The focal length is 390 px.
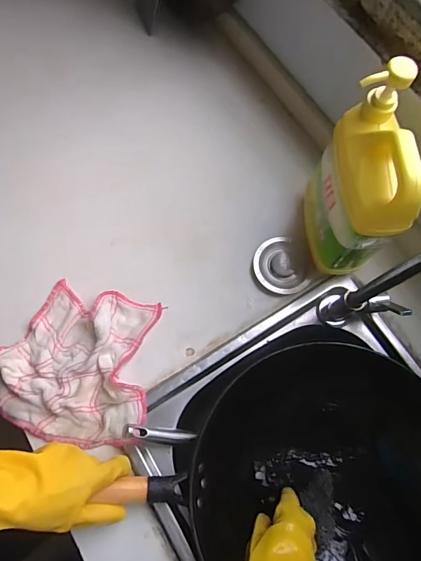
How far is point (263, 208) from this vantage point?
619 mm

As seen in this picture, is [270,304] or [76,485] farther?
[270,304]

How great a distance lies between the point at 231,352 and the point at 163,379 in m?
0.10

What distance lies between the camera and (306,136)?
2.077ft

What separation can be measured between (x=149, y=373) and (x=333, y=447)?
0.29 meters

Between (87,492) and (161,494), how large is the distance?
0.280 ft

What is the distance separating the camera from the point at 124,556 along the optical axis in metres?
0.45

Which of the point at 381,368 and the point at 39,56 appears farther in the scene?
the point at 39,56

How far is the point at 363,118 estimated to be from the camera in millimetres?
414

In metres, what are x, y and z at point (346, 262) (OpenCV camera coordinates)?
(0.178, -0.023, 0.510)

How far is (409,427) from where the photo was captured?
0.53m

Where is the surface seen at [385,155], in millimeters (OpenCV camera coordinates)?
(174, -124, 387)

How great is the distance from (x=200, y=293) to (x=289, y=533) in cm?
31.4

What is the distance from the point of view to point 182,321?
55.1 cm

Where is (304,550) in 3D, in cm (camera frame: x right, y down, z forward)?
(9.9, 28.6, 41.3)

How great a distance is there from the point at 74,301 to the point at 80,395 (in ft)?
0.41

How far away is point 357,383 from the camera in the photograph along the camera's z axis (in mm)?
558

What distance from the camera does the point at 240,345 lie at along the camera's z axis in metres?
0.52

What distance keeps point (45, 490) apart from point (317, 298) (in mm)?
396

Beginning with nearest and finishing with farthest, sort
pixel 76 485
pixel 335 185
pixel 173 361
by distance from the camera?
pixel 76 485 < pixel 335 185 < pixel 173 361

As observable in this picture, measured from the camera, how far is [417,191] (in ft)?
1.19

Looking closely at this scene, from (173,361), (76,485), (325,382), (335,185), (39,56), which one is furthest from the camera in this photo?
(39,56)

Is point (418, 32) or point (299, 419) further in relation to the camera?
point (299, 419)
